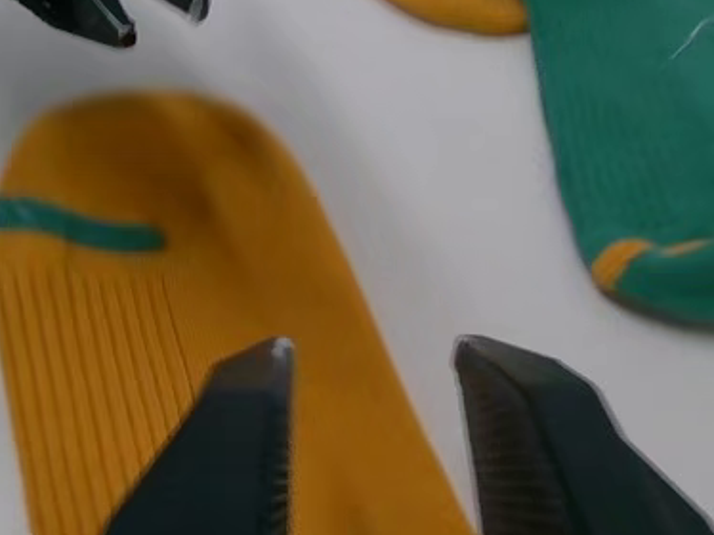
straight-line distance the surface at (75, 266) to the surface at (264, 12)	12.3 centimeters
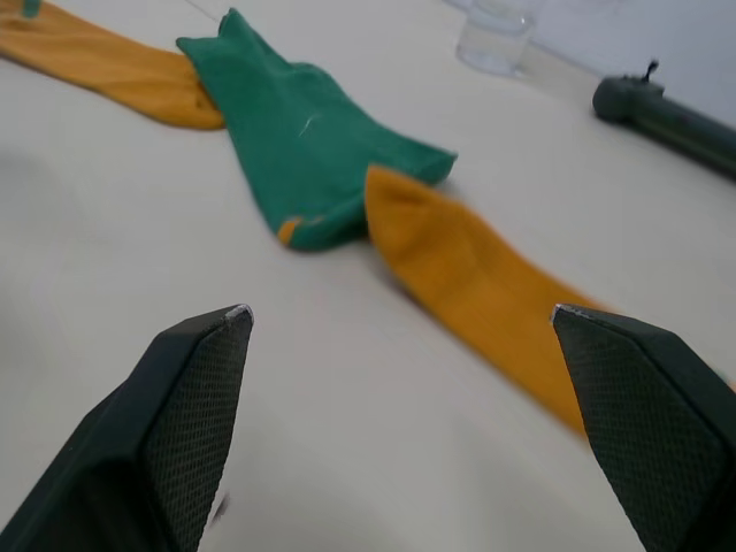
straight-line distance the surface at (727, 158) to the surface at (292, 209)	38.6 centimeters
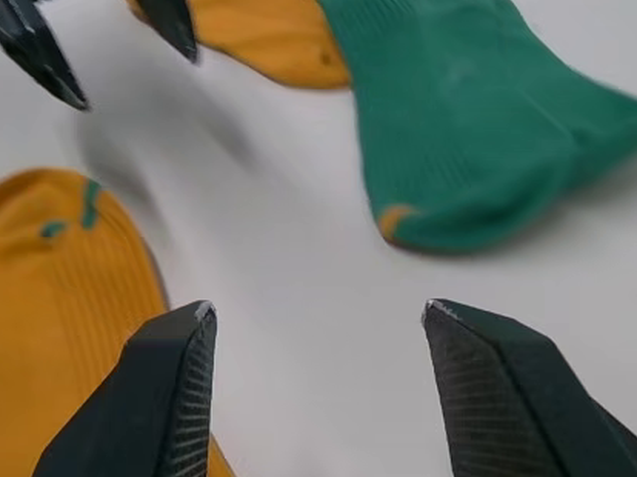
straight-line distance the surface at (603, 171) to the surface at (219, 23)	23.0 centimeters
